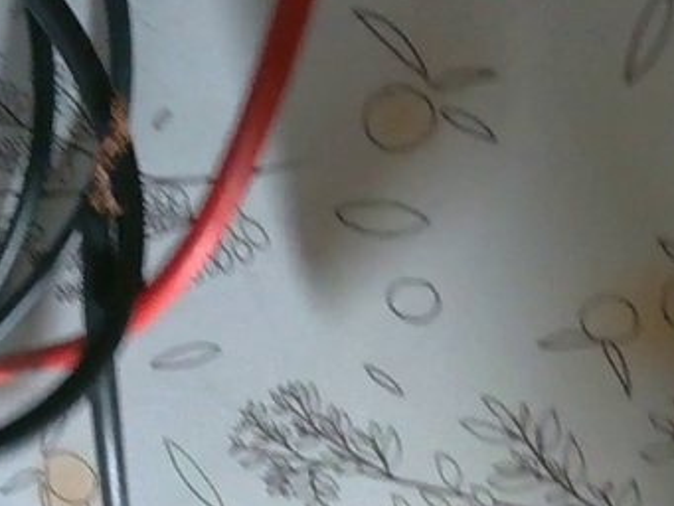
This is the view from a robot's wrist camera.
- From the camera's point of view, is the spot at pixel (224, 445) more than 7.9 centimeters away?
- yes
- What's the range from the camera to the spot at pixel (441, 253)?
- 9.9 centimeters
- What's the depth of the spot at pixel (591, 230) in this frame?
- 9.5 centimeters
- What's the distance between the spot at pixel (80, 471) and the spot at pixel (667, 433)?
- 8.2 centimeters
